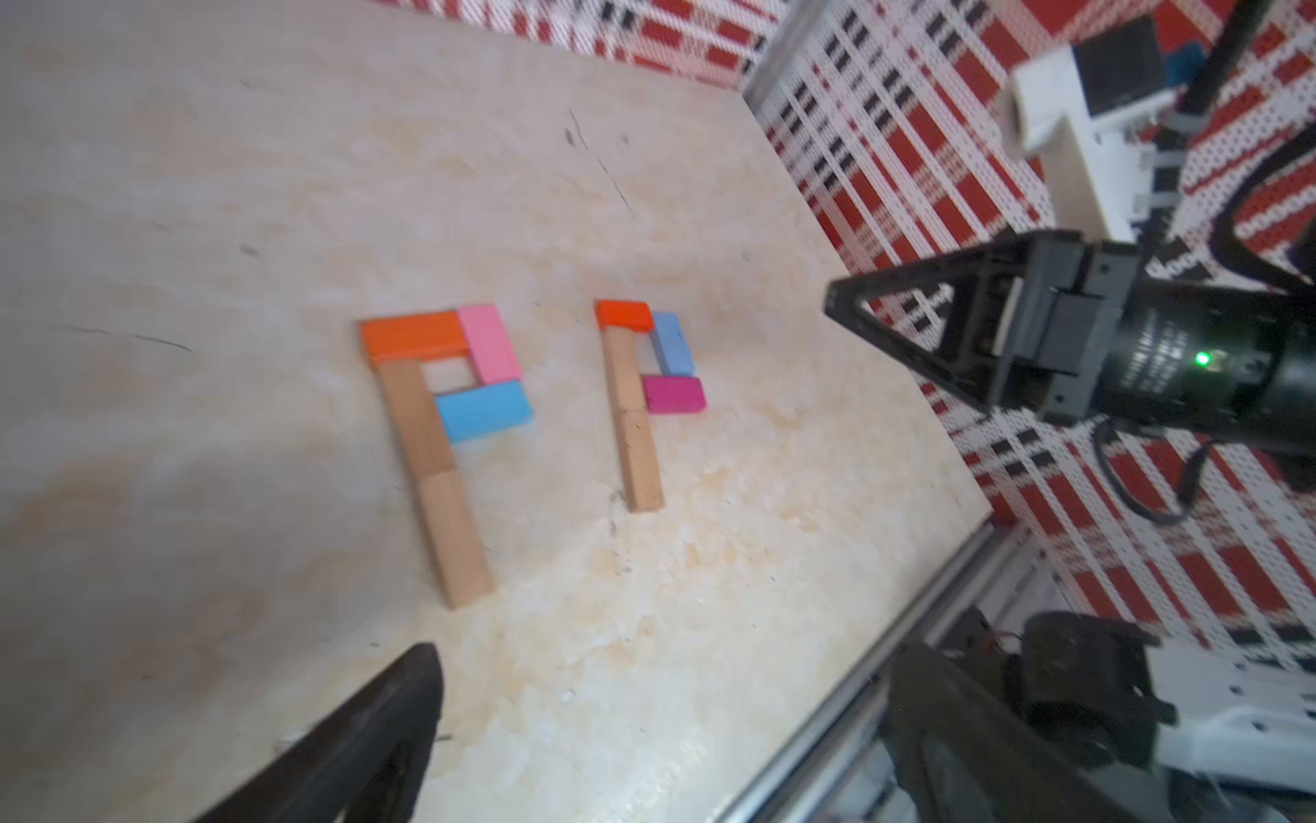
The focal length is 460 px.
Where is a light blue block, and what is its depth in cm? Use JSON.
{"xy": [486, 409], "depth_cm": 31.3}
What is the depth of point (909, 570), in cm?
46.9
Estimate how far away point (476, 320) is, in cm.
33.7
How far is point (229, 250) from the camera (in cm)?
29.1
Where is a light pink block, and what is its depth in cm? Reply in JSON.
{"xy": [495, 364], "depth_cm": 33.1}
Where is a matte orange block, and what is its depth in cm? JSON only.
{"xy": [418, 335], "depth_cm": 31.0}
